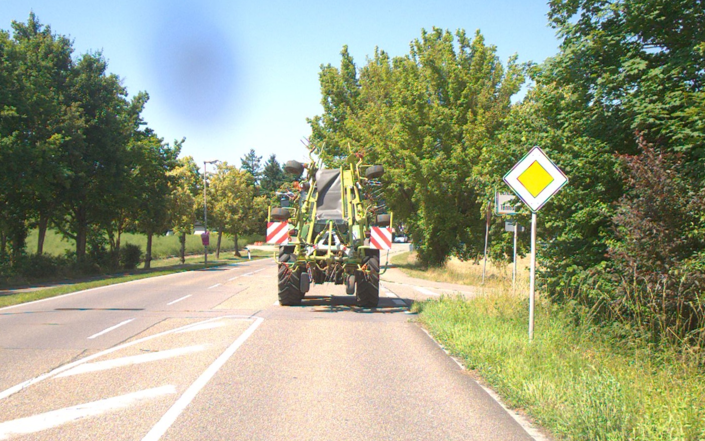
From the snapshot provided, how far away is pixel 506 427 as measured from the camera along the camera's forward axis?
659cm

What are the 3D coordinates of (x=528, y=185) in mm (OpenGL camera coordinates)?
(2253, 423, -10359)

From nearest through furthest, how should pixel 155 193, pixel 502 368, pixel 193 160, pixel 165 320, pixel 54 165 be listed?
pixel 502 368 → pixel 165 320 → pixel 54 165 → pixel 155 193 → pixel 193 160

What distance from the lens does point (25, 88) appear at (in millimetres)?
33152

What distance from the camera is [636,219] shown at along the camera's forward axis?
30.2 ft

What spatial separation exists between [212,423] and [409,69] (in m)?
40.2

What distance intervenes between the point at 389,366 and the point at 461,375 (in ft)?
3.30

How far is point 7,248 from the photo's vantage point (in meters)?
38.2

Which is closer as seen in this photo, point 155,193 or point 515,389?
point 515,389

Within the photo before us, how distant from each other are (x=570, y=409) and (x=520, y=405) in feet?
3.16

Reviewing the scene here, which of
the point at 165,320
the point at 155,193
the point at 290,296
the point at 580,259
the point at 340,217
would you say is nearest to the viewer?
the point at 580,259

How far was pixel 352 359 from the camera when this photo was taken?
10174 millimetres

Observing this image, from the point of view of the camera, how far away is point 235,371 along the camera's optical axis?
9.28 m

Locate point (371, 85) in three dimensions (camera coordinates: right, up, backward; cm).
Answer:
(112, 765, -4832)

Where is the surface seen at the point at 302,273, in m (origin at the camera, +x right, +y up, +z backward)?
(-1.02, -1.03, -16.21)

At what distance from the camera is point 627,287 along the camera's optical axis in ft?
31.8

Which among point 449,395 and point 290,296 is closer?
point 449,395

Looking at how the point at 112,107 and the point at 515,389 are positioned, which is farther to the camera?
the point at 112,107

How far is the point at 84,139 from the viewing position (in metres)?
34.7

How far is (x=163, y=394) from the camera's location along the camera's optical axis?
787 centimetres

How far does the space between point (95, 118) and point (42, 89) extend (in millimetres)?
2539

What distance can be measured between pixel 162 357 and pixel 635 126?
21.9 ft

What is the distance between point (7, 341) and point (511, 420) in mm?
8060
